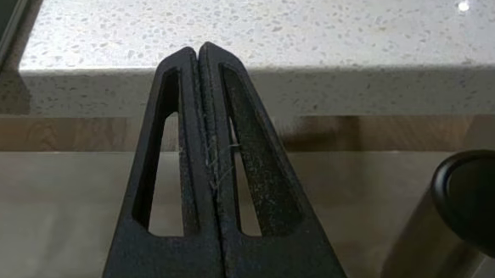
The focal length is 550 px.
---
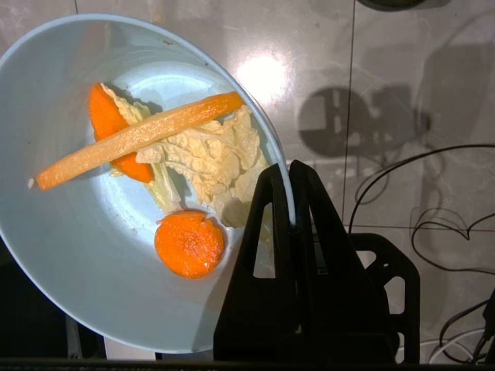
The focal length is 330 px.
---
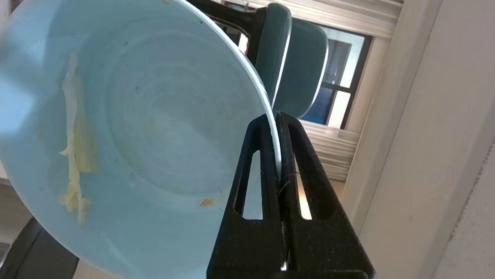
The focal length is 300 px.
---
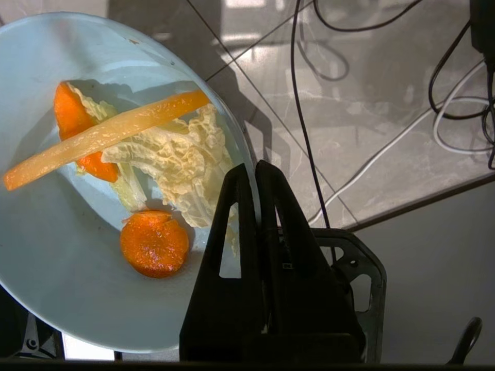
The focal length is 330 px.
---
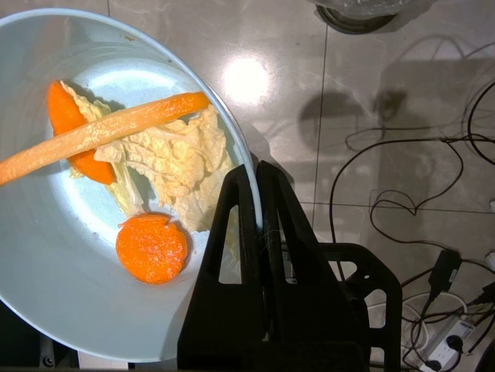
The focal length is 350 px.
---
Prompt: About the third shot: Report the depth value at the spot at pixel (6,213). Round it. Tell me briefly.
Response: Depth: 0.39 m.

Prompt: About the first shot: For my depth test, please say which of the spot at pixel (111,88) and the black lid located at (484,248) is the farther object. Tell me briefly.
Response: It would be the black lid located at (484,248).

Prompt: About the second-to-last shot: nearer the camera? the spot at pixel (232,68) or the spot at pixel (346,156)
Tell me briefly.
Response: the spot at pixel (232,68)

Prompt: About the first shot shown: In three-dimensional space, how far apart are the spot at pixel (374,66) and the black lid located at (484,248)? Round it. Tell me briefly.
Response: 0.68 m

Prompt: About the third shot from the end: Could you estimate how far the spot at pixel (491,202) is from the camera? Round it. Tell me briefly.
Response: The camera is 0.35 m from the spot at pixel (491,202).

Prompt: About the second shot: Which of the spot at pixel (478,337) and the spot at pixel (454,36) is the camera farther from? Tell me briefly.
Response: The more distant is the spot at pixel (478,337).

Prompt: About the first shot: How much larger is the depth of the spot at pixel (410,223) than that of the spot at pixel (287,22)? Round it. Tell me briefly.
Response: Something like 0.71 m.

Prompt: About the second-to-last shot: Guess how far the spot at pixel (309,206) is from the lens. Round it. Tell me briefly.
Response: 0.87 m, roughly.

